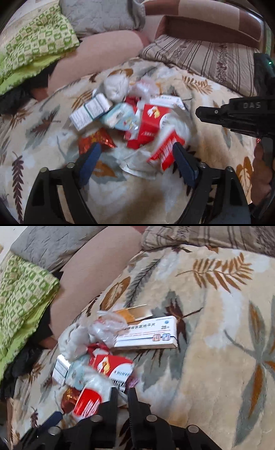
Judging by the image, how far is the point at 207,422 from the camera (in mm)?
101

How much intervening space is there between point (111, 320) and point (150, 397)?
12.3cm

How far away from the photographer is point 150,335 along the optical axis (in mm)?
195

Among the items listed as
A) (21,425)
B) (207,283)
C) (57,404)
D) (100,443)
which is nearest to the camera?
(100,443)

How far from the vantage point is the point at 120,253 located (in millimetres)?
482

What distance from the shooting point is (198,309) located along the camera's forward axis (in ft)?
0.62

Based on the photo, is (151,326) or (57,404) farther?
(57,404)

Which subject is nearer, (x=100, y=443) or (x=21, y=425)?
(x=100, y=443)

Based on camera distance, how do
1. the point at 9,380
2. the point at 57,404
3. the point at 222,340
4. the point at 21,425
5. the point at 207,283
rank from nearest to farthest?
the point at 222,340 → the point at 207,283 → the point at 57,404 → the point at 21,425 → the point at 9,380

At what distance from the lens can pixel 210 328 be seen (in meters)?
0.16

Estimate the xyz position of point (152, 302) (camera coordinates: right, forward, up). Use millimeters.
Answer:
(30, 261, 69)

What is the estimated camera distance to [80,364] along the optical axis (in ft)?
0.64

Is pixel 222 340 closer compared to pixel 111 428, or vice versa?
pixel 111 428

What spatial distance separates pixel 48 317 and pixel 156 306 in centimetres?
46.7

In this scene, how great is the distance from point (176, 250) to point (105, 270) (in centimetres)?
29.2

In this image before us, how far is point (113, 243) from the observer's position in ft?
1.53

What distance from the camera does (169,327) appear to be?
0.19m

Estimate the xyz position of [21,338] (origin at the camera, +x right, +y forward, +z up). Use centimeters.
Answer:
(-49.9, 43.6, 1.6)

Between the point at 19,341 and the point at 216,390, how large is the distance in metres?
0.68

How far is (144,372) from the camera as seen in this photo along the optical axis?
0.19m

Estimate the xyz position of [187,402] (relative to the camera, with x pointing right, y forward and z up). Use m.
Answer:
(0.055, 0.125, -0.066)

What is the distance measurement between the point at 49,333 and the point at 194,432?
61.6 centimetres

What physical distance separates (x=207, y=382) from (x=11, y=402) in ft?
3.05
